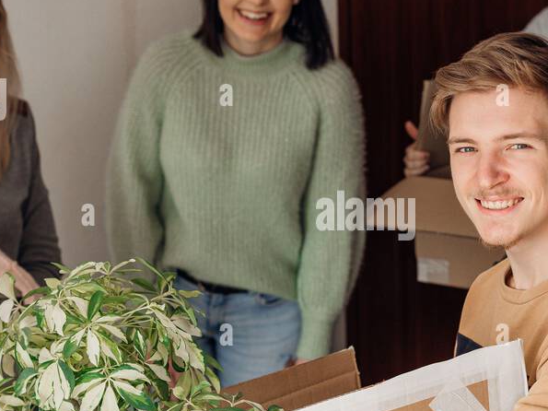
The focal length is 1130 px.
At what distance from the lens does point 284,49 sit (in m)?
2.38

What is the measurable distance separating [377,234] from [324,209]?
0.91 meters

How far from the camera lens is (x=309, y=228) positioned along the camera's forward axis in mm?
2420

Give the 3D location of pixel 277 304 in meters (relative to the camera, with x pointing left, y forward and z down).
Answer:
(-0.01, 2.46, 0.22)

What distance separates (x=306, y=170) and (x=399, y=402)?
4.28ft

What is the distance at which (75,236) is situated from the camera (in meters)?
2.80

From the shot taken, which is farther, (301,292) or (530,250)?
(301,292)

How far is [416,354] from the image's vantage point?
3.40 metres

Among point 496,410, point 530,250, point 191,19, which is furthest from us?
point 191,19

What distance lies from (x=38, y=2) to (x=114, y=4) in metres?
0.19

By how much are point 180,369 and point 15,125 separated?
39.3 inches

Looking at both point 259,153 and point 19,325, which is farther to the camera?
point 259,153

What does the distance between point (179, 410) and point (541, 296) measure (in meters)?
0.47

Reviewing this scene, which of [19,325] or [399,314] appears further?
[399,314]

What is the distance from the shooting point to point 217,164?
238 centimetres

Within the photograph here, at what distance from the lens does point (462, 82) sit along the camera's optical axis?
4.51 ft

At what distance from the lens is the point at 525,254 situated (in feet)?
4.65

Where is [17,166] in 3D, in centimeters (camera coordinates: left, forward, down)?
(50, 224, -7)

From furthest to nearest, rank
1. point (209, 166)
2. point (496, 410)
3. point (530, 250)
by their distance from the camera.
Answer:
1. point (209, 166)
2. point (530, 250)
3. point (496, 410)

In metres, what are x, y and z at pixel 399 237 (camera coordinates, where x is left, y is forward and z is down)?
(-0.36, 3.23, 0.09)

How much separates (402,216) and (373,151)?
73cm

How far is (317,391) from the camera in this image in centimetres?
138

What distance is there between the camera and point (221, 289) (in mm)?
2443
